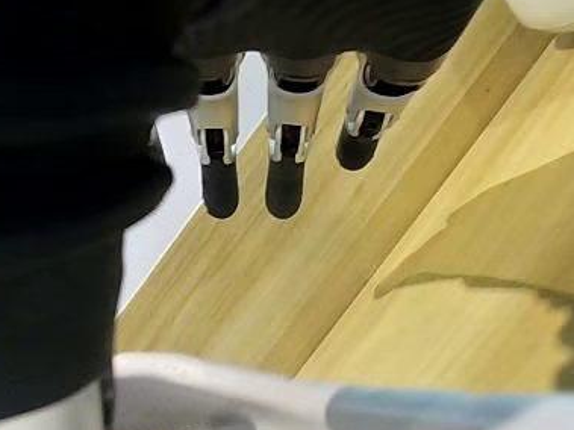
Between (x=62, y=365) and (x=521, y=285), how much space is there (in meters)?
0.10

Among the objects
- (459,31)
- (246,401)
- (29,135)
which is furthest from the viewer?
(246,401)

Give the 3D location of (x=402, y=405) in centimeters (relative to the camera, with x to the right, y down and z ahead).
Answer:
(2.4, 4.1, 9.9)

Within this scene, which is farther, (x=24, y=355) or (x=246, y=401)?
(x=246, y=401)

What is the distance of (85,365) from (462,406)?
68mm

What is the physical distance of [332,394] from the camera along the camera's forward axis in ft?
0.40

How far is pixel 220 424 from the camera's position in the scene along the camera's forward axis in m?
0.14

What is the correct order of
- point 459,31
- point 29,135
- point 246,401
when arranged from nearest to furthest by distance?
point 29,135 < point 459,31 < point 246,401

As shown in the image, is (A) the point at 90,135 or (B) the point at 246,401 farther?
(B) the point at 246,401

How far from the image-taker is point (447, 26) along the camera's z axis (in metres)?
0.08

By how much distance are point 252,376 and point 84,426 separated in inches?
3.29

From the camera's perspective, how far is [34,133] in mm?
42

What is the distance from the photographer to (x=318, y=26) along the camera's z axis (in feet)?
0.23

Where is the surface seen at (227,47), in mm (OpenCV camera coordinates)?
(-10, -27, 74)

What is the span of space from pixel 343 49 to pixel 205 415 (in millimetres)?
110

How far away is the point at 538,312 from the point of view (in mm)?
101

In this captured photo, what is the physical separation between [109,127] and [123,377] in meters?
0.10

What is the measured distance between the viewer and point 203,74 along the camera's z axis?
8.7 cm

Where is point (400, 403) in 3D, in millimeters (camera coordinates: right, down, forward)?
(24, 41, 99)

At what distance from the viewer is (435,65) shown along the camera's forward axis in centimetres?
9.3

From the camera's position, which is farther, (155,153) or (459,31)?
(459,31)

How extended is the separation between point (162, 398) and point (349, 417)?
0.186 ft

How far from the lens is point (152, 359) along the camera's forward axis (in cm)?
13.8
